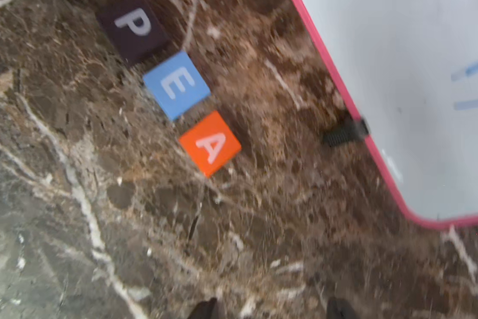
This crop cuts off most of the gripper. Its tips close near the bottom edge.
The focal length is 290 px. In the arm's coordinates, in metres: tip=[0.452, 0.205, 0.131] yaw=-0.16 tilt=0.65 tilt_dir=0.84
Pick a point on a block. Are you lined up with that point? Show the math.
Block: at (210, 144)
Spot straight below the gripper: (207, 241)
Error right in the image ~ -0.003 m
Error up in the image ~ 0.061 m
Image right, in the arm's axes = (cos(yaw), sin(yaw)) = (cos(-0.16), sin(-0.16)) = (0.987, -0.159)
Image up, in the arm's axes = (-sin(yaw), cos(yaw)) = (0.159, 0.987)
Move = error right * image right + error up * image up = -0.003 * (0.987, -0.159) + 0.061 * (0.159, 0.987) = (0.007, 0.061) m
New position = tip + move = (0.452, 0.205) + (0.007, 0.061) = (0.459, 0.266) m
Length of the move = sqrt(0.007**2 + 0.061**2) = 0.061 m
Lined up (within 0.02 m)? 0.061 >= 0.02, so no
